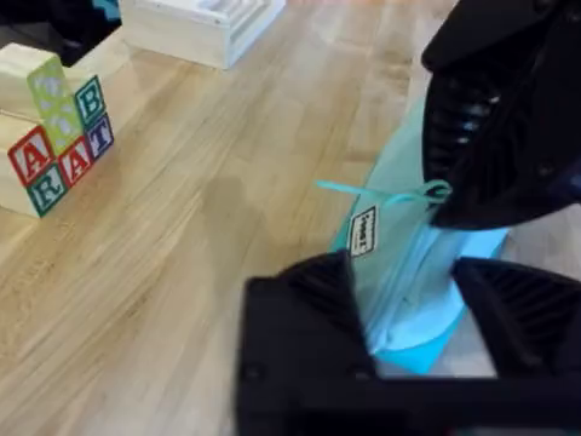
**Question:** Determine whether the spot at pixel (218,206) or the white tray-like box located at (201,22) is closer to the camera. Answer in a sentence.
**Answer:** Between the spot at pixel (218,206) and the white tray-like box located at (201,22), the lens is nearest to the spot at pixel (218,206).

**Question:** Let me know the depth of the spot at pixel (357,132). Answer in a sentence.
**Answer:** The spot at pixel (357,132) is at a depth of 39.1 cm.

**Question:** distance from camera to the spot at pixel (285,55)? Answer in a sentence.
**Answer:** The range from the camera to the spot at pixel (285,55) is 47.2 cm.

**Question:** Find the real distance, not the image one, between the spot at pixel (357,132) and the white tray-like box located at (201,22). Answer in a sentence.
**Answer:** In the real scene, the spot at pixel (357,132) and the white tray-like box located at (201,22) are separated by 17.8 cm, point to point.

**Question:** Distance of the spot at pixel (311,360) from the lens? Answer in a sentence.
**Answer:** Along the camera's viewing axis, the spot at pixel (311,360) is 10.8 cm out.

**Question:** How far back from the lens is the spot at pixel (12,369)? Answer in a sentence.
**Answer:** From the lens, the spot at pixel (12,369) is about 23.0 cm away.

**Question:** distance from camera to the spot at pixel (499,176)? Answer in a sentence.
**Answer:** The spot at pixel (499,176) appears at a camera distance of 15.1 cm.

